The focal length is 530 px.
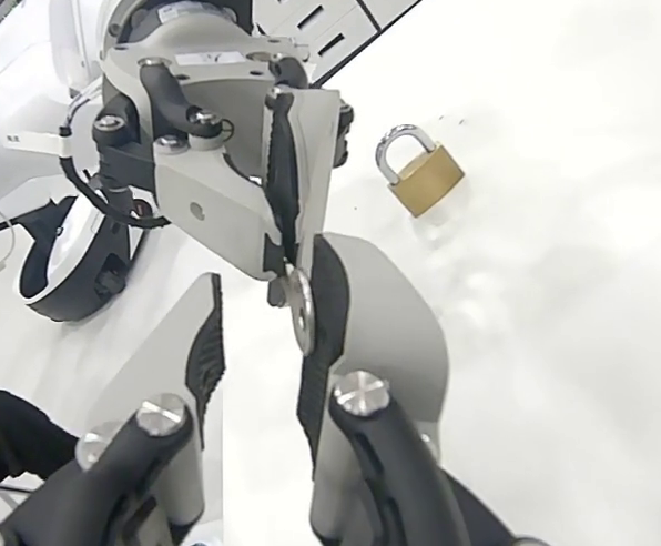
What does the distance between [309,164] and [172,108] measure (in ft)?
0.158

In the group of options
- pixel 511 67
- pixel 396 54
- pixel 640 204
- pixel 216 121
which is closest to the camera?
pixel 216 121

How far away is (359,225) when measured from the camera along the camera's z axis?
415 millimetres

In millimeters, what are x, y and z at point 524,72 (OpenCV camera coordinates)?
(138, -143, 402)

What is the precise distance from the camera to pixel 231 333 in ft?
1.446

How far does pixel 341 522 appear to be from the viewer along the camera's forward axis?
0.271 feet

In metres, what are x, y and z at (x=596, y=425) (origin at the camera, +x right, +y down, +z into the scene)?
(0.108, 0.061, 0.236)

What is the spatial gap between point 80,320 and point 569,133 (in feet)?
7.807

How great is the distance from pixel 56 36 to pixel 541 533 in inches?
13.22

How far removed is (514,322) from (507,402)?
4.4 centimetres

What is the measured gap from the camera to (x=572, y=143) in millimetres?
334

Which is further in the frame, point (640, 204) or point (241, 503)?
point (241, 503)

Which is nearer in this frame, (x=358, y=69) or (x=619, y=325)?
(x=619, y=325)

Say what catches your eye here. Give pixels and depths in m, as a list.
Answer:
- brass padlock (424, 174): 0.368 m

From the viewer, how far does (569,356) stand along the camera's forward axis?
260 millimetres

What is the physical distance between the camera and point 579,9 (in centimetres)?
40.3

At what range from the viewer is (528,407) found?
0.841ft

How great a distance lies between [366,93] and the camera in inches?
20.82
